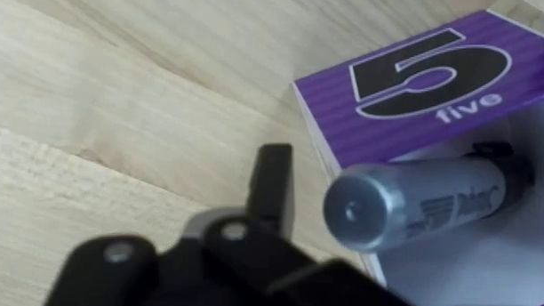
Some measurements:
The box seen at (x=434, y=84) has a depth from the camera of 0.19 meters.
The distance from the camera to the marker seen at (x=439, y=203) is 0.16 meters.
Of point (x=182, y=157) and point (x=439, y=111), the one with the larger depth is point (x=182, y=157).
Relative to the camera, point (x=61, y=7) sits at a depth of 0.22 meters.
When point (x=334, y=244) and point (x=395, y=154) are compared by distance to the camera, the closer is point (x=395, y=154).
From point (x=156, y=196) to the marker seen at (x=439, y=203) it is 0.12 meters.
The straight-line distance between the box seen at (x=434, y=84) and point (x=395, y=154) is 0.04 meters.
